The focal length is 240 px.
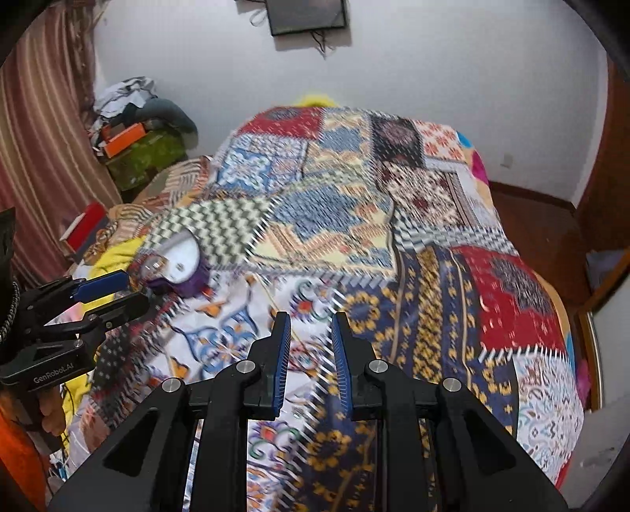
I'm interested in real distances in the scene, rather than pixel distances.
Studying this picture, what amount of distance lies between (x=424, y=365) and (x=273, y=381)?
0.509 ft

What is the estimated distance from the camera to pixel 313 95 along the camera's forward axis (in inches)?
45.56

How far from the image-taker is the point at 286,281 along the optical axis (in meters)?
0.258

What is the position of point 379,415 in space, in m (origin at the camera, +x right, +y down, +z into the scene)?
(0.023, 0.049, 0.063)

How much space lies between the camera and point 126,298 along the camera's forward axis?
13.6 centimetres

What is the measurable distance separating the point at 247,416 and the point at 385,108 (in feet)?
4.837

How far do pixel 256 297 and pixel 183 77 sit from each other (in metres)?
1.680

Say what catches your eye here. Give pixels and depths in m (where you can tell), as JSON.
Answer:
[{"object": "screen", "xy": [305, 15]}, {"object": "striped curtain", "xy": [43, 138]}, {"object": "box", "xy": [179, 261], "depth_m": 0.300}]

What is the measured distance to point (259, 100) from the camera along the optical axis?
4.024 feet

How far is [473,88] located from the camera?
33.30 inches

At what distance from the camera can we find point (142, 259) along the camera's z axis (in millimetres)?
334

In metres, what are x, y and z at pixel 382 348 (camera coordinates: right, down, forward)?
(0.074, 0.086, 0.219)

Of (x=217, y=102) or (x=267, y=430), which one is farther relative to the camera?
(x=217, y=102)

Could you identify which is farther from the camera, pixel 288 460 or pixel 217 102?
pixel 217 102

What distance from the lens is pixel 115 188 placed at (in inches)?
51.81

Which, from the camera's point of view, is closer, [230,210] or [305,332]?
[305,332]

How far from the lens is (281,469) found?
0.150 m

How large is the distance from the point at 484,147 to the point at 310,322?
1590 millimetres
